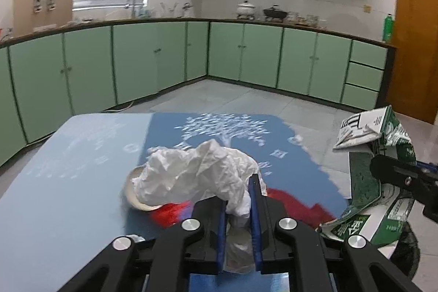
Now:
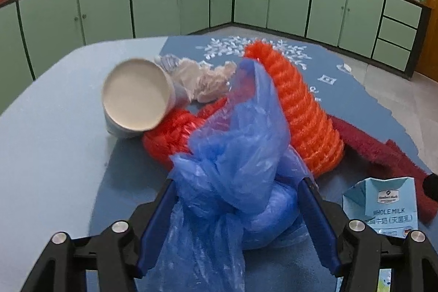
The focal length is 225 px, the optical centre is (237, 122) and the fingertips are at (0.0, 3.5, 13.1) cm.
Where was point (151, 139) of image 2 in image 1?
[156, 213]
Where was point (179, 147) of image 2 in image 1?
[175, 219]
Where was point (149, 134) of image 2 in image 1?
[155, 210]
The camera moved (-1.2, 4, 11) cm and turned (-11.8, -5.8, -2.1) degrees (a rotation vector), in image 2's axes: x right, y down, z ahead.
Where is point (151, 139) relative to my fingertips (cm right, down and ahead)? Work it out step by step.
Match in image 1: (156, 213)
Lens distortion: too large to triangulate
Depth by eye ≈ 14.5 cm
Right of the camera ≈ -5.9 cm
Down from the camera ≈ 1.2 cm
Offset = (right, down, depth) - fingertips = (-5.9, 1.2, 14.5) - (0.0, 3.5, 13.1) = (-5.9, -2.3, 1.4) cm
Between the fingers? no
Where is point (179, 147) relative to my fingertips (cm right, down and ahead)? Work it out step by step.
Match in image 1: (175, 219)
Lens distortion: too large to triangulate
Depth by eye ≈ 14.2 cm
Right of the camera = (x - centre x) × depth / focal length = (179 - 237) × 14.2 / 225 = -3.7 cm
Down from the camera = (y - centre y) × depth / focal length = (147 - 122) × 14.2 / 225 = 1.6 cm
Offset = (right, down, depth) - fingertips = (-3.7, 1.6, 14.2) - (0.0, 3.5, 13.1) = (-3.7, -1.9, 1.1) cm
Between the fingers? no
